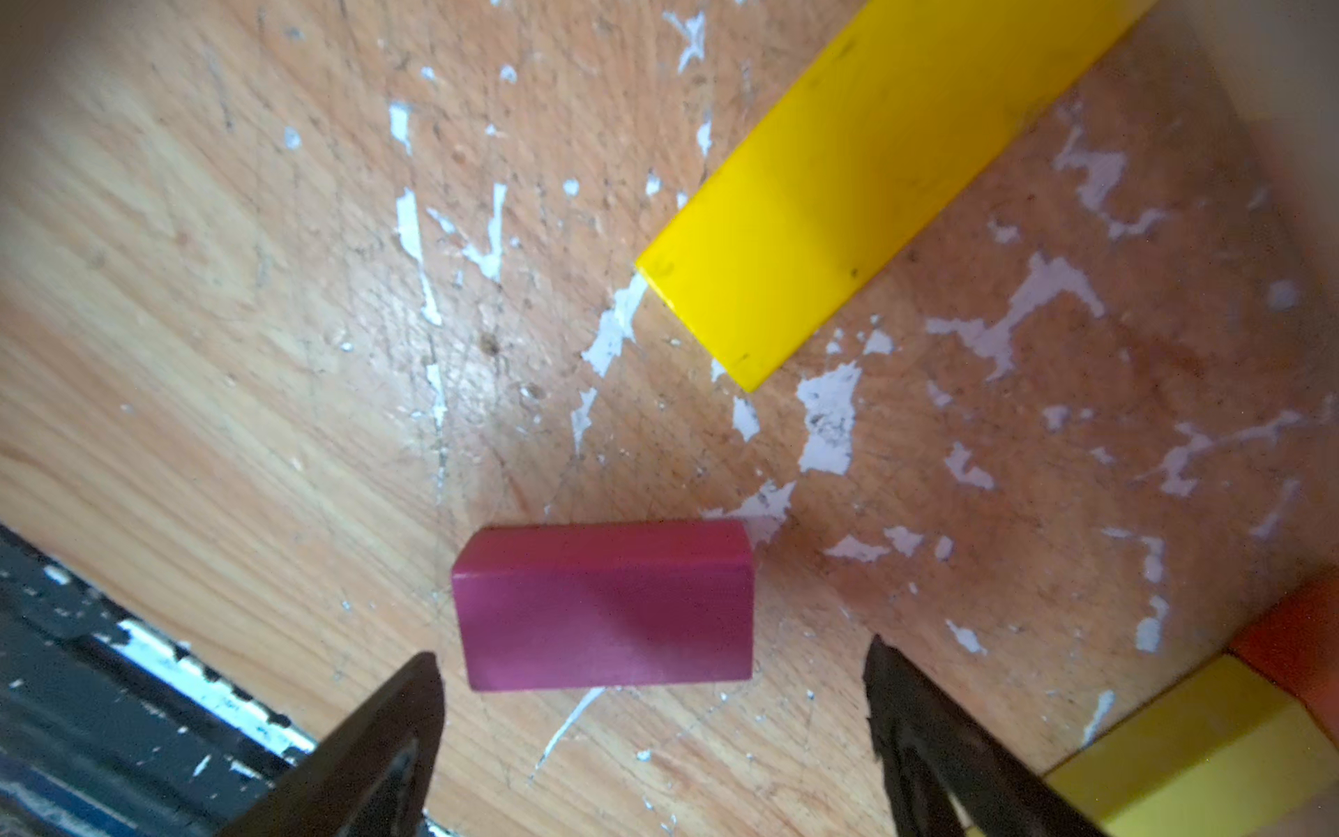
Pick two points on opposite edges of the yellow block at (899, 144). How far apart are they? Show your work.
True size: about 2.9 cm
Opposite edges: (816, 59), (951, 198)
Size in pixels = sqrt((951 - 816)^2 + (198 - 59)^2) = 194 px
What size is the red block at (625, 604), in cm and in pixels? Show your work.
True size: about 5.8 cm
Opposite edges: (457, 611), (753, 599)
Size in pixels = sqrt((753 - 457)^2 + (611 - 599)^2) = 296 px
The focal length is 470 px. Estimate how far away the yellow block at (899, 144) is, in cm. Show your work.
Distance = focal length * true size / size in pixels = 470 * 2.9 / 194 = 7.0 cm
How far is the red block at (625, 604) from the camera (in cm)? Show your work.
Distance = focal length * true size / size in pixels = 470 * 5.8 / 296 = 9.2 cm
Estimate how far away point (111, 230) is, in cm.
8.8
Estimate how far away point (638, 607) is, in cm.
9.3
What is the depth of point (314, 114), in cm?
8.3
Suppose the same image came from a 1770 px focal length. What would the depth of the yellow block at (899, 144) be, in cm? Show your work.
Distance = focal length * true size / size in pixels = 1770 * 2.9 / 194 = 26.5 cm
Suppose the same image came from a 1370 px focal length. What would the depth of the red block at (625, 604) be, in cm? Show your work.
Distance = focal length * true size / size in pixels = 1370 * 5.8 / 296 = 26.8 cm
